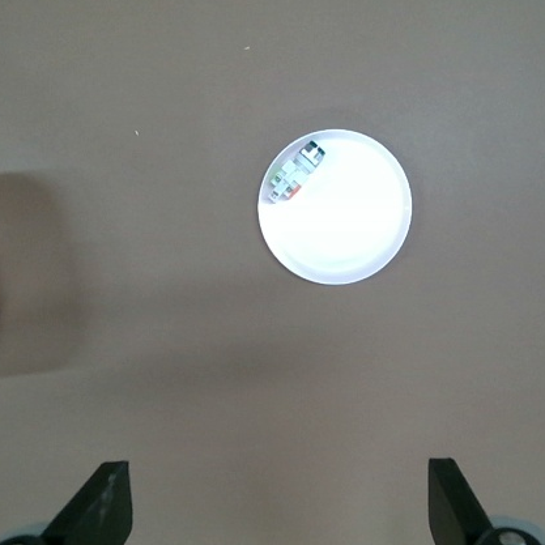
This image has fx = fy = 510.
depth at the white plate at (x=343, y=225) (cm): 62.1
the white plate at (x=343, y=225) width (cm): 18.4
